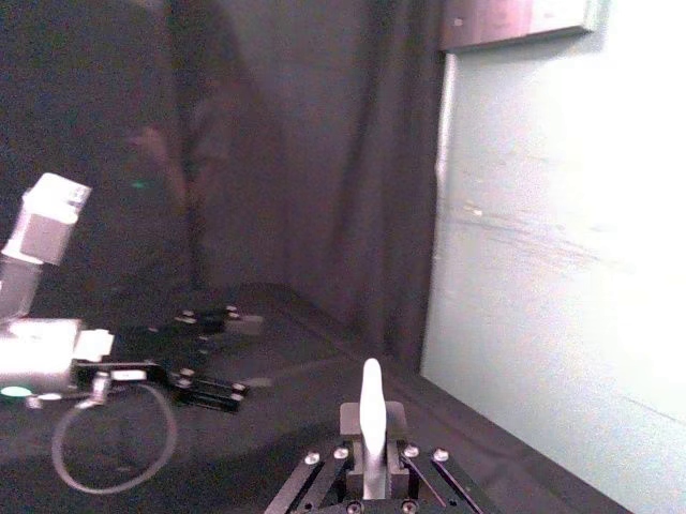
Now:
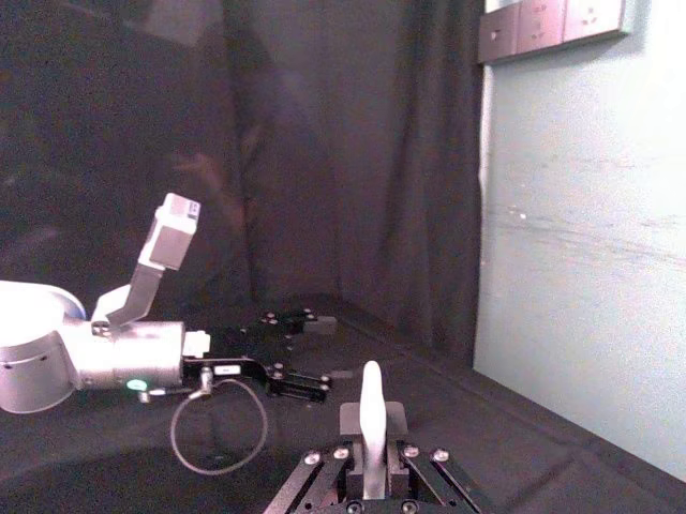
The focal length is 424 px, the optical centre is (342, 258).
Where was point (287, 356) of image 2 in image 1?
[201, 359]
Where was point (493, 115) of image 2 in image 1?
[454, 106]
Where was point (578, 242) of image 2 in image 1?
[530, 242]
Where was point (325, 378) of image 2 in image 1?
[239, 386]
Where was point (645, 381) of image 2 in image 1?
[585, 385]
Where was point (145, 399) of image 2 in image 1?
[34, 405]
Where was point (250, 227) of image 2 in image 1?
[193, 211]
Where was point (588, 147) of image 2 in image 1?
[545, 146]
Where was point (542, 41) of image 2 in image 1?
[506, 32]
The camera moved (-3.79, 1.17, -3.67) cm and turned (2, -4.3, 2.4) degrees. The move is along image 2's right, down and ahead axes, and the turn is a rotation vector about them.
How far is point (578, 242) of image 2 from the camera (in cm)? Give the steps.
Match in image 1: (530, 242)
Lens distortion: small
Without the rotation = (530, 242) rotated by (-2, 4.3, -2.4) degrees = (569, 248)
Shift in x = 569 - 578 = -9 px, too small to triangulate
Depth by eye ≈ 75.4 cm
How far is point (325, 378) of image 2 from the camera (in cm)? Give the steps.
Match in image 1: (239, 386)
Lens distortion: small
Without the rotation = (239, 386) rotated by (-2, 4.3, -2.4) degrees = (277, 404)
Shift in x = 277 - 325 = -48 px
Pixels from centre = 277 - 342 = -65 px
Depth = (focal length · move right - pixels from centre · move ahead) / shift = (424 · (-3.79) - (-65) · (-3.67)) / (-48) = (-1606.96 - 238.55) / (-48) = -1845.51 / (-48) = 38.4 cm
